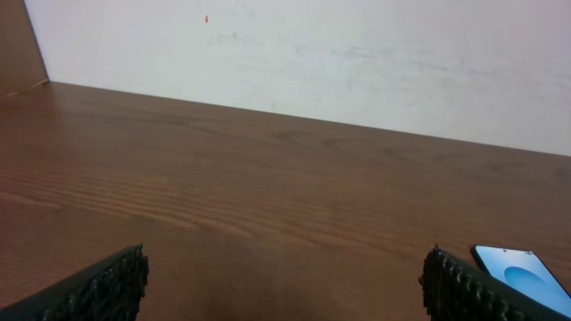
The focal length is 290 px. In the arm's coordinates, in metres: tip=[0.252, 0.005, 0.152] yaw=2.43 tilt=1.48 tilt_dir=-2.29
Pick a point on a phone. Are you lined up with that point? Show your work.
Phone: at (514, 266)
Where the gripper would land if it went straight down: below the picture
Offset right in the picture ≈ 0.274 m
Offset up in the picture ≈ 0.149 m
Picture right, in the arm's axes = (cos(yaw), sin(yaw)) = (cos(2.43), sin(2.43)) = (-0.757, 0.653)
Picture up, in the arm's axes = (-sin(yaw), cos(yaw)) = (-0.653, -0.757)
Move = offset right * picture right + offset up * picture up = 0.274 * (-0.757, 0.653) + 0.149 * (-0.653, -0.757) = (-0.305, 0.066) m
Goal = tip + move = (0.252, 0.005) + (-0.305, 0.066) = (-0.053, 0.071) m
Distance to move = sqrt((-0.305)^2 + 0.066^2) = 0.312 m
Lined up (within 0.02 m)? 0.312 >= 0.02, so no
